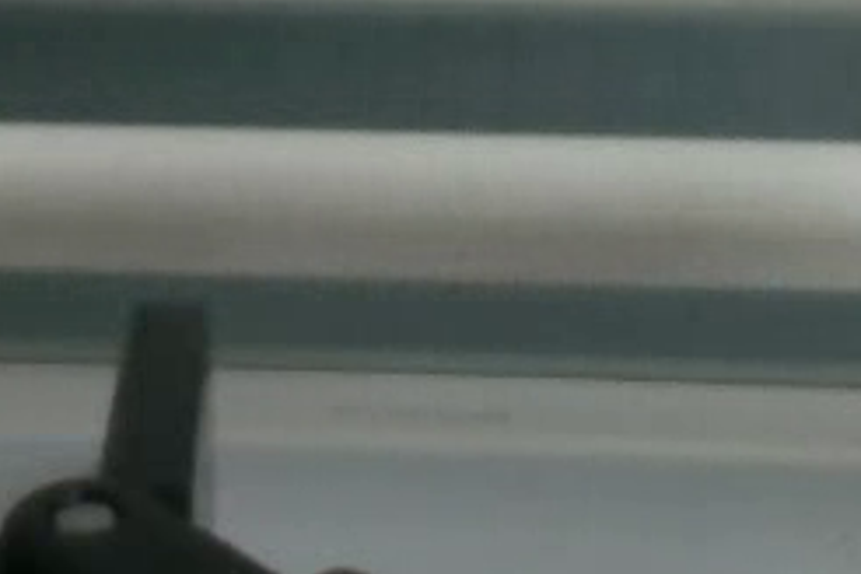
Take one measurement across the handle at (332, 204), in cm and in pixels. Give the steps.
Real size ≈ 2.2 cm
Edges: (331, 278), (334, 134)
Apparent size = sqrt((334 - 331)^2 + (278 - 134)^2) = 144 px
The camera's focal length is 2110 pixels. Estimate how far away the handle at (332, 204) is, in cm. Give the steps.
Distance = focal length * real size / apparent size = 2110 * 2.2 / 144 = 32.2 cm
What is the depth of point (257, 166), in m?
0.30
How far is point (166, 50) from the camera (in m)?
0.36
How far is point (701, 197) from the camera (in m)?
0.30
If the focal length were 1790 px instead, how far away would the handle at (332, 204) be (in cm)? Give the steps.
Distance = focal length * real size / apparent size = 1790 * 2.2 / 144 = 27.3 cm
